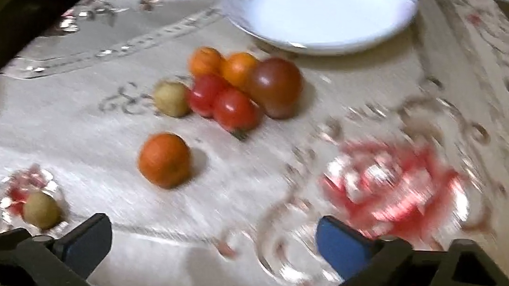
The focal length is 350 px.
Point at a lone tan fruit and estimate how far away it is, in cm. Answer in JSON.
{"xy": [42, 210], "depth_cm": 22.0}
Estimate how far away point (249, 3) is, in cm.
33.9
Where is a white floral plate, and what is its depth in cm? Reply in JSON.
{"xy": [324, 5], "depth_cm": 32.8}
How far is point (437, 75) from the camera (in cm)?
24.5
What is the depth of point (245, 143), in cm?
24.6
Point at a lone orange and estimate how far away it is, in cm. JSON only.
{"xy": [165, 159], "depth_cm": 21.8}
